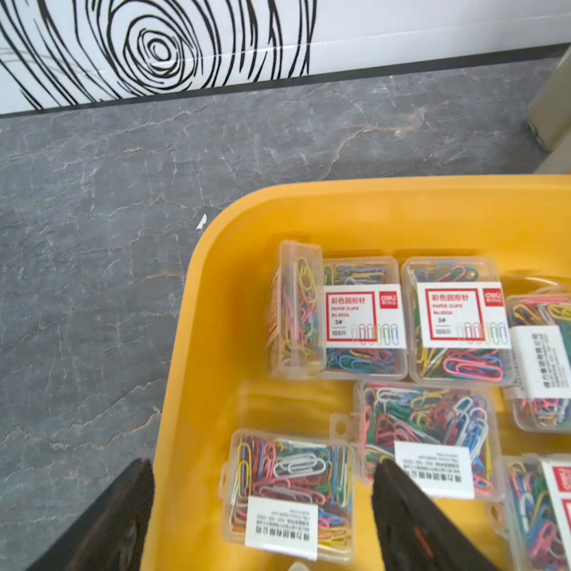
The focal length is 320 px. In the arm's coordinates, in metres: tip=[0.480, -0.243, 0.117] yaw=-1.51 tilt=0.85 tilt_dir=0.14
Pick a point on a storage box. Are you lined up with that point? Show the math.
Storage box: pixel (186, 317)
Where the gripper would land if lowered vertically: (280, 448)
Error right in the picture ≈ -0.042 m
Error up in the picture ≈ 0.058 m
Picture right, in the arm's axes = (cos(yaw), sin(yaw)) = (cos(-1.51), sin(-1.51)) = (0.061, -0.998)
Picture up, in the arm's axes = (-sin(yaw), cos(yaw)) = (0.998, 0.061)
Move = error right × picture right + error up × picture up = -0.042 × (0.061, -0.998) + 0.058 × (0.998, 0.061) = (0.055, 0.045) m
Target = tip + move = (0.480, -0.243) + (0.055, 0.045) = (0.535, -0.198) m
Distance to move = √(0.055² + 0.045²) = 0.071 m
Lined up (within 0.02 m)? 0.071 ≥ 0.02, so no
